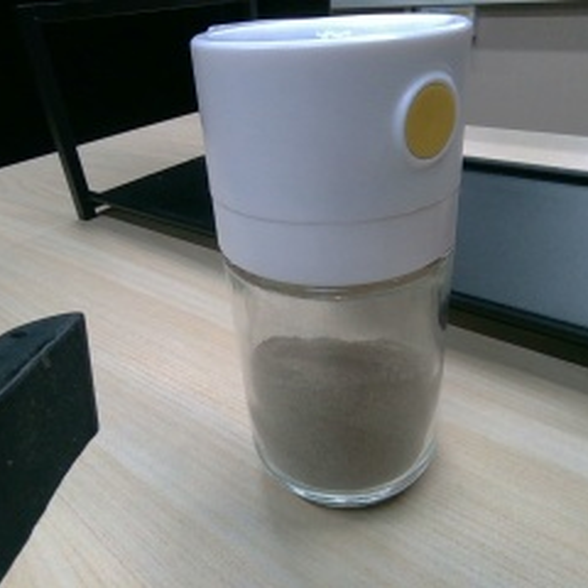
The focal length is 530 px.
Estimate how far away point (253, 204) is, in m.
0.115
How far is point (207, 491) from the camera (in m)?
0.176
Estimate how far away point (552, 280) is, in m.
0.261
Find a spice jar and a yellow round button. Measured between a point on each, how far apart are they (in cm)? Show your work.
Spice jar: pixel (329, 91), depth ≈ 9.8 cm
Yellow round button: pixel (429, 121), depth ≈ 10.4 cm
Gap in the image plane ≈ 2.0 cm
Depth gap = 10.4 - 9.8 = 0.6 cm
Total distance = √(gap in the image plane² + depth gap²) = √(2.0² + 0.6²) = 2.1 cm
